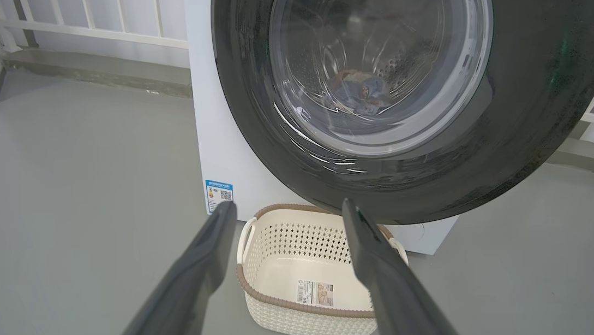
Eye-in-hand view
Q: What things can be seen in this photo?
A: A washing machine, a plastic basket, a white railing, a grey floor and two gripper fingers.
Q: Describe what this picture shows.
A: A gripper's two dark fingers reach toward a cream plastic basket with brown trim, which sits on a grey floor in front of a white front-loading washing machine.
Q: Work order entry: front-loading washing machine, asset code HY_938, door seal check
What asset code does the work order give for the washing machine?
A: HY_938
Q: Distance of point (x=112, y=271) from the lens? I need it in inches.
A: 21.1 inches.
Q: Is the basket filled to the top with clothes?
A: No, it isn't.
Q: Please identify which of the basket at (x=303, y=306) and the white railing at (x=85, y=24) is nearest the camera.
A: The basket.
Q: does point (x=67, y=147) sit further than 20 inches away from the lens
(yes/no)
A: Yes.
